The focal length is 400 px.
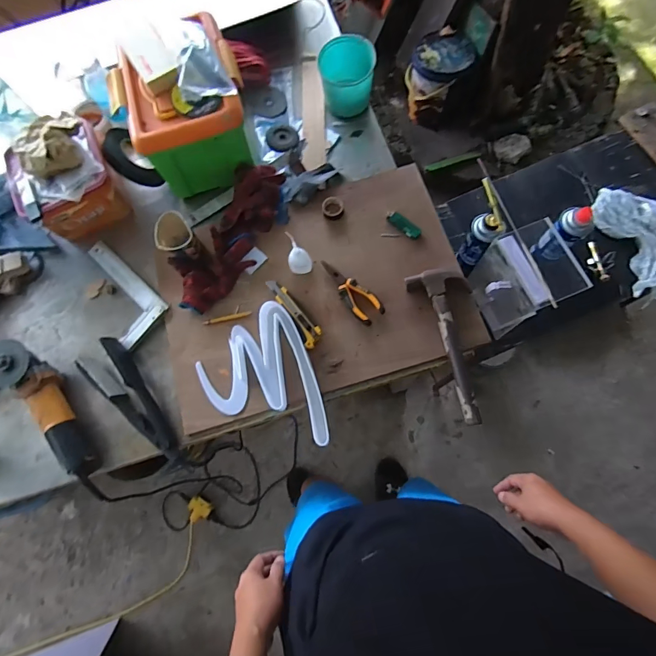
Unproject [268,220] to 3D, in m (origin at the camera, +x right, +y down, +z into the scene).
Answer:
(-0.125, -0.224, 0.837)

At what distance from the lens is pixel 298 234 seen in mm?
855

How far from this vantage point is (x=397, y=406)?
4.726ft

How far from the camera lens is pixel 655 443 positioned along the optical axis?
1.405 m

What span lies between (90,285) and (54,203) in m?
0.170

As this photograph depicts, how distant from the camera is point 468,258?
36.34 inches

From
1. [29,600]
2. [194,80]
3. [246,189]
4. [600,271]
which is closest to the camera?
[194,80]

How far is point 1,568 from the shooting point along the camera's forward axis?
1.360m

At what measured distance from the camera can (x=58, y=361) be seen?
2.677ft

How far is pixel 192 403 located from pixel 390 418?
2.795ft

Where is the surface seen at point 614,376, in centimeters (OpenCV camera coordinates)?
(101.8, 17.2, 141.9)

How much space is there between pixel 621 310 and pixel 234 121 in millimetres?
1427

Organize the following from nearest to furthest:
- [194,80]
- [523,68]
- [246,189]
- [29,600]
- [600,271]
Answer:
[194,80] → [246,189] → [600,271] → [29,600] → [523,68]

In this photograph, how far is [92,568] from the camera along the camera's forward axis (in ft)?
4.379

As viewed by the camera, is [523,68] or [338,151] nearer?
[338,151]

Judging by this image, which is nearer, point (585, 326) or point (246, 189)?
point (246, 189)

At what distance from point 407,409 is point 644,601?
40.04 inches

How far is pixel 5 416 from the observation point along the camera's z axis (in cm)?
77.6

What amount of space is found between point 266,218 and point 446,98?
1.113 metres

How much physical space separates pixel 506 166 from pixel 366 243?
102.7 centimetres

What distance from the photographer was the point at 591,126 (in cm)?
156.0

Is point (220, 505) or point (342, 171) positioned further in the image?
point (220, 505)

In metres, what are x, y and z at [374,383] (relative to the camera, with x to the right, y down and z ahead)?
(0.088, 0.104, 0.757)
